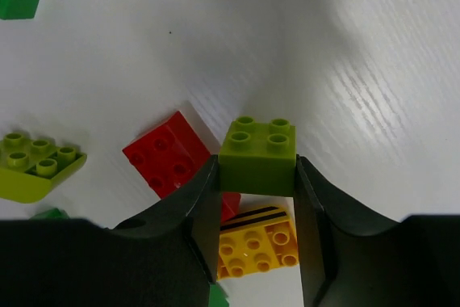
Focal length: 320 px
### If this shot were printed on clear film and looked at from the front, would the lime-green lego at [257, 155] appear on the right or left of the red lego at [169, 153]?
right

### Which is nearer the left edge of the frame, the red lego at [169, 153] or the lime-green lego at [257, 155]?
the red lego

